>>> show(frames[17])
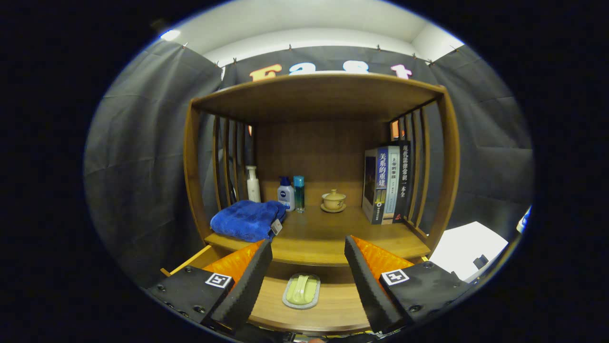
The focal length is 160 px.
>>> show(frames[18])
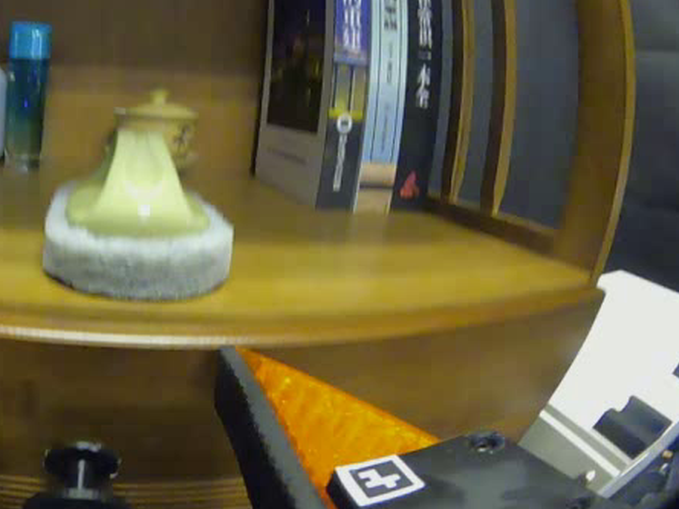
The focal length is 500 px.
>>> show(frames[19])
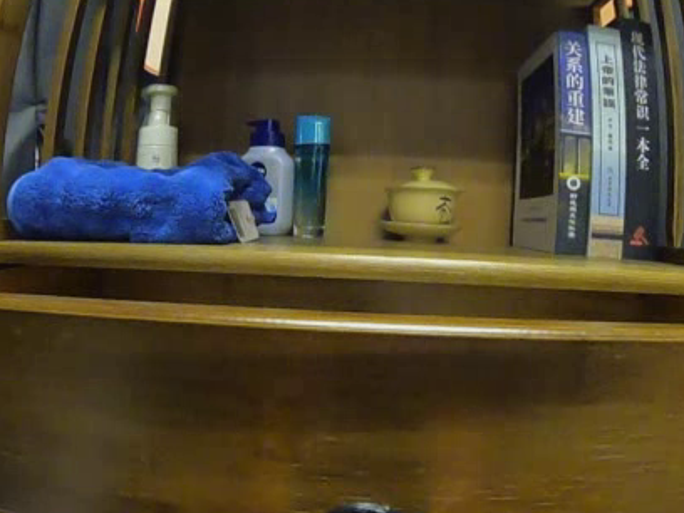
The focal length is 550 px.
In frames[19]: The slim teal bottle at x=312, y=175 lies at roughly 61.6 centimetres from the camera.
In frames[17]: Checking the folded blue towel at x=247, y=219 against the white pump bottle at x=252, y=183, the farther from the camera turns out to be the white pump bottle.
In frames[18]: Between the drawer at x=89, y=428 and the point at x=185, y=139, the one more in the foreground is the drawer at x=89, y=428.
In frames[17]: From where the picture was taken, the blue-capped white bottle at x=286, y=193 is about 57.2 centimetres away.
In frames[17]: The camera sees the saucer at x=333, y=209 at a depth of 55.7 centimetres.
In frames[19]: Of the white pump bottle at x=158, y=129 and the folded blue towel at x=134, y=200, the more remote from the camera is the white pump bottle.
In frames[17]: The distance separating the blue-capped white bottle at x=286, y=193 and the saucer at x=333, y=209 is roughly 18.7 centimetres.
